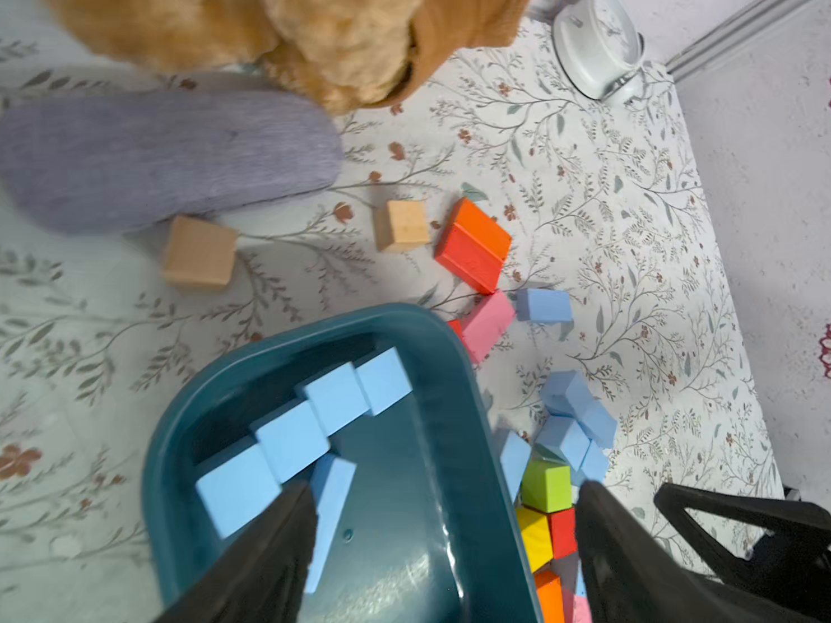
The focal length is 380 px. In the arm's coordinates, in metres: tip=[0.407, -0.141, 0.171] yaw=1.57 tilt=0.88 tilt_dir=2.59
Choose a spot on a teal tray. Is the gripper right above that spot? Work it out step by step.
Teal tray: pixel (429, 563)
Going straight down, the gripper lands at: (322, 443)
Gap right in the image ≈ 0.084 m
Gap up in the image ≈ -0.080 m
Image right, in the arm's axes = (cos(yaw), sin(yaw)) = (cos(1.57), sin(1.57)) = (0.001, 1.000)
Image up, in the arm's axes = (-sin(yaw), cos(yaw)) = (-1.000, 0.001)
Move = gap right × image right + gap up × image up = 0.084 × (0.001, 1.000) + (-0.080) × (-1.000, 0.001) = (0.080, 0.084) m
New position = tip + move = (0.407, -0.141) + (0.080, 0.084) = (0.487, -0.057) m
Length of the move = √(0.080² + 0.084²) = 0.116 m
Lined up (within 0.02 m)? 0.116 ≥ 0.02, so no
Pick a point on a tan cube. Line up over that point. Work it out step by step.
Tan cube: pixel (201, 247)
Going straight down, the gripper lands at: (322, 443)
Gap right in the image ≈ -0.067 m
Gap up in the image ≈ 0.093 m
Image right, in the arm's axes = (cos(yaw), sin(yaw)) = (cos(1.57), sin(1.57)) = (0.001, 1.000)
Image up, in the arm's axes = (-sin(yaw), cos(yaw)) = (-1.000, 0.001)
Move = gap right × image right + gap up × image up = -0.067 × (0.001, 1.000) + 0.093 × (-1.000, 0.001) = (-0.093, -0.067) m
New position = tip + move = (0.407, -0.141) + (-0.093, -0.067) = (0.314, -0.208) m
Length of the move = √((-0.093)² + (-0.067)²) = 0.115 m
Lined up before the move (within 0.02 m)? 0.115 ≥ 0.02, so no
